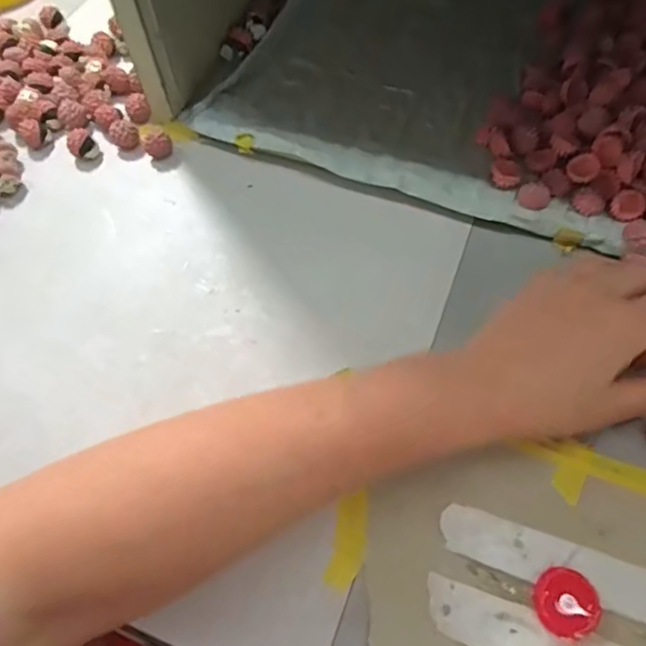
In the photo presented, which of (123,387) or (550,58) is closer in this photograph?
(123,387)

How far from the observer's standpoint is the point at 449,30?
1.469ft

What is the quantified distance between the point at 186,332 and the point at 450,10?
35.0cm

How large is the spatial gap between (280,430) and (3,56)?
0.412 m

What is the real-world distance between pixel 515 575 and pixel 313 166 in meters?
0.276

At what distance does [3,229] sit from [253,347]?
204 mm

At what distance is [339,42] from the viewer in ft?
1.465

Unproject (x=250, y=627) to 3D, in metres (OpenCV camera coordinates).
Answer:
(-0.033, 0.139, 0.259)

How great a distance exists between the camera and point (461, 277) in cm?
35.2

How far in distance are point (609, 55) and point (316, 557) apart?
391mm

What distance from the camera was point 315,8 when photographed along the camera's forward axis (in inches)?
18.10

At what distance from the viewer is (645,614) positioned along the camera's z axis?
25.3 cm

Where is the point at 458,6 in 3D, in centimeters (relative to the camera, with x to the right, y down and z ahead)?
(11.4, -26.7, 46.4)

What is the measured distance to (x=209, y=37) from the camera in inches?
16.63

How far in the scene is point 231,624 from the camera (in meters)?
0.258

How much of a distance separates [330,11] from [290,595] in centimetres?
43.4

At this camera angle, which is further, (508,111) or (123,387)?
(508,111)

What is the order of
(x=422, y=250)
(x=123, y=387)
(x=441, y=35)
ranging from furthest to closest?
(x=441, y=35) → (x=422, y=250) → (x=123, y=387)

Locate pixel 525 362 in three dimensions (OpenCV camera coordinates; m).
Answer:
(0.094, 0.018, 0.257)

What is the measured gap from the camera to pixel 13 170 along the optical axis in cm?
39.4

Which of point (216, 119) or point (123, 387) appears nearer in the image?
point (123, 387)

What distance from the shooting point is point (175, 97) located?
404mm

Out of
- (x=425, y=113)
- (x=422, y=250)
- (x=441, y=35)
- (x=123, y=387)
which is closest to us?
(x=123, y=387)
